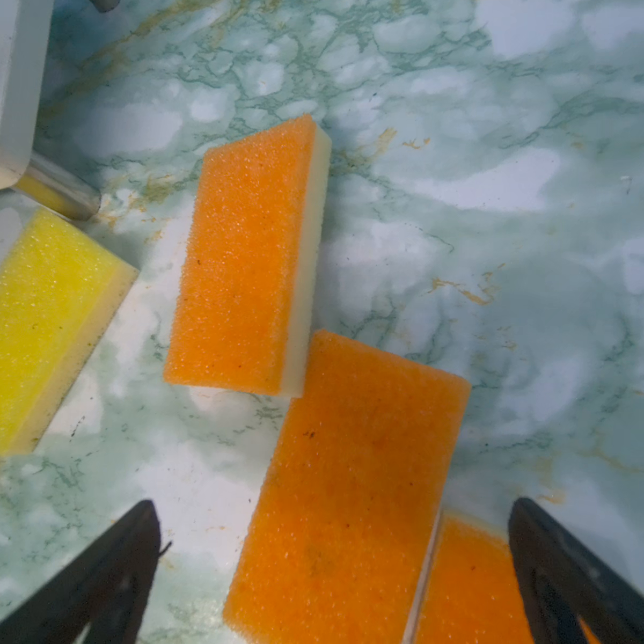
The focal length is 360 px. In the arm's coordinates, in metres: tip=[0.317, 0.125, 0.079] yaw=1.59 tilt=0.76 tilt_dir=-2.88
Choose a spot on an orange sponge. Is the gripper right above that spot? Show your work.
Orange sponge: at (345, 513)
Going straight down, the gripper lands at: (356, 483)
Gap right in the picture ≈ -0.004 m
Gap up in the picture ≈ -0.010 m
Picture right, in the arm's axes = (cos(yaw), sin(yaw)) = (cos(1.59), sin(1.59)) = (-0.019, 1.000)
Picture up, in the arm's axes = (-sin(yaw), cos(yaw)) = (-1.000, -0.019)
Move = gap right * picture right + gap up * picture up = -0.004 * (-0.019, 1.000) + (-0.010) * (-1.000, -0.019) = (0.010, -0.004) m
New position = tip + move = (0.317, 0.125) + (0.010, -0.004) = (0.327, 0.121) m
Distance to move = sqrt(0.010^2 + (-0.004)^2) = 0.011 m
Lined up (within 0.02 m)? 0.011 < 0.02, so yes
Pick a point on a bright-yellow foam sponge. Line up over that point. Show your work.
Bright-yellow foam sponge: at (30, 334)
Going straight down, the gripper lands at: (356, 483)
Gap right in the picture ≈ -0.176 m
Gap up in the picture ≈ 0.065 m
Picture right, in the arm's axes = (cos(yaw), sin(yaw)) = (cos(1.59), sin(1.59)) = (-0.019, 1.000)
Picture up, in the arm's axes = (-sin(yaw), cos(yaw)) = (-1.000, -0.019)
Move = gap right * picture right + gap up * picture up = -0.176 * (-0.019, 1.000) + 0.065 * (-1.000, -0.019) = (-0.062, -0.177) m
New position = tip + move = (0.317, 0.125) + (-0.062, -0.177) = (0.255, -0.052) m
Distance to move = sqrt((-0.062)^2 + (-0.177)^2) = 0.188 m
Lined up before moving (within 0.02 m)? 0.188 >= 0.02, so no
